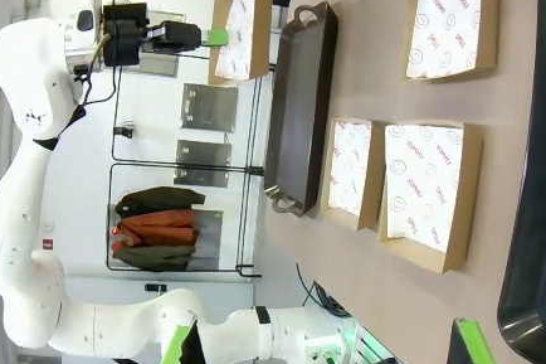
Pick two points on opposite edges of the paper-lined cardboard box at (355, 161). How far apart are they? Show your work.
Actual size ≈ 15.1 cm
Edges: (347, 227), (361, 120)
Size in the image = sqrt((361 - 347)^2 + (227 - 120)^2) = 108 px
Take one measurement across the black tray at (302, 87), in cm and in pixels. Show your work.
Actual size ≈ 41.1 cm
Edges: (287, 212), (311, 7)
Size in the image = sqrt((311 - 287)^2 + (212 - 7)^2) = 206 px
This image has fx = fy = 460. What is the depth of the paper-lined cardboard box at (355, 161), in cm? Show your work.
Depth = focal length * actual size / size in the image = 460 * 15.1 / 108 = 64.3 cm
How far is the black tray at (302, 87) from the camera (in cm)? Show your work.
Depth = focal length * actual size / size in the image = 460 * 41.1 / 206 = 91.8 cm
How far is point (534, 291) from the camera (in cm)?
33.4
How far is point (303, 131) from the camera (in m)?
0.879
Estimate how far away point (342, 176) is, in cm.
66.2
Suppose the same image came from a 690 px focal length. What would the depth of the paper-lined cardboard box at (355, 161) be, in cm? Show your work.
Depth = focal length * actual size / size in the image = 690 * 15.1 / 108 = 96.5 cm
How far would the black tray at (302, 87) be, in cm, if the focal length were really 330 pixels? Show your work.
Depth = focal length * actual size / size in the image = 330 * 41.1 / 206 = 65.8 cm
